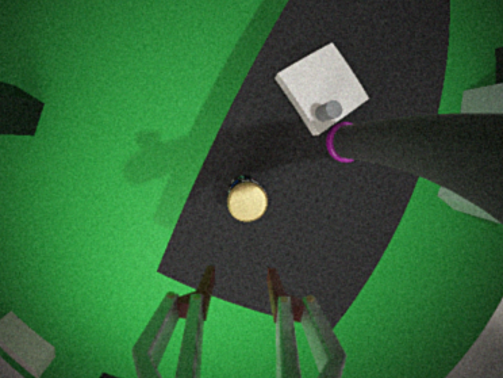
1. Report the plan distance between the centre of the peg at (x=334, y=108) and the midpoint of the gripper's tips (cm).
About 24.5 centimetres.
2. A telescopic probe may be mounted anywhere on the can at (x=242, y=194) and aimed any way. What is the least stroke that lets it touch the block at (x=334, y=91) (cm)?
About 15.9 centimetres.
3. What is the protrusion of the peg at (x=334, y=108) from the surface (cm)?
About 5.9 centimetres.
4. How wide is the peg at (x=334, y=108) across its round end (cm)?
About 3.4 centimetres.
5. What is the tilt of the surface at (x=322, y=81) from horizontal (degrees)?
About 0 deg.
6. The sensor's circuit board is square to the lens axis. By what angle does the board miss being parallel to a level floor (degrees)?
About 11 deg.
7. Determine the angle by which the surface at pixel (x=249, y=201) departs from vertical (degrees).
About 90 deg.
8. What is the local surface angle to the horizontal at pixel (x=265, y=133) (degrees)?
About 0 deg.
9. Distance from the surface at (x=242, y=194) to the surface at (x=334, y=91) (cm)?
About 29.4 centimetres.
